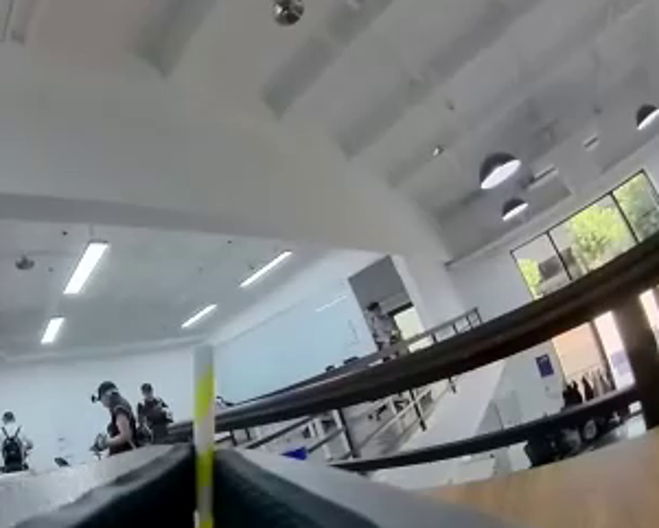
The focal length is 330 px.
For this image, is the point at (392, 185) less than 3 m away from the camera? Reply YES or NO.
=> NO.
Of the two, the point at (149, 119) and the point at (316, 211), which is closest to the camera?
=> The point at (149, 119) is closer.
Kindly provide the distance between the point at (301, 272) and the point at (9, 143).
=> Close to 4.99 m.
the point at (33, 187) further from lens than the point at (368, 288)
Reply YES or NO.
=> NO.
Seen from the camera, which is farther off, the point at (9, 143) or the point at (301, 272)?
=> I'd go with the point at (301, 272).
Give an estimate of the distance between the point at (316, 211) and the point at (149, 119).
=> Roughly 1.74 m.
